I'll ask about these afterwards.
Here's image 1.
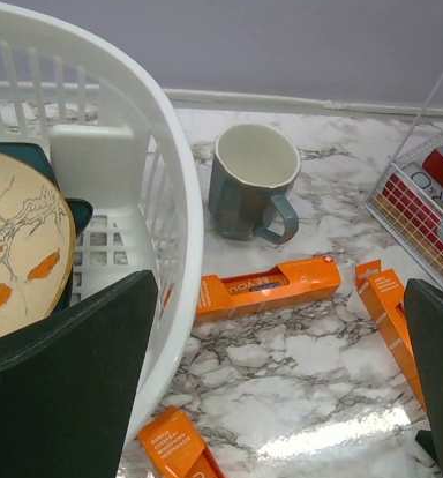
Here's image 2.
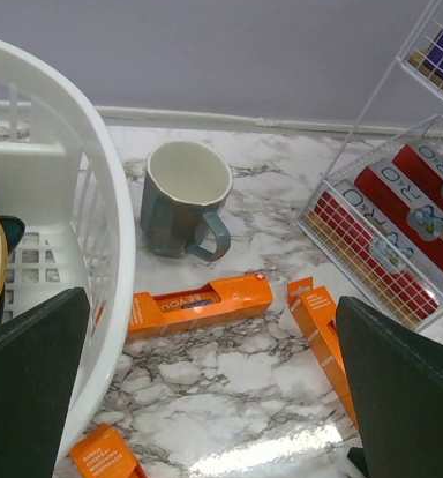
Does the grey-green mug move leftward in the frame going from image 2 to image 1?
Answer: no
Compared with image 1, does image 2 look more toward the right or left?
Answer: right
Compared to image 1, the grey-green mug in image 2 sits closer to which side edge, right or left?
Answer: left
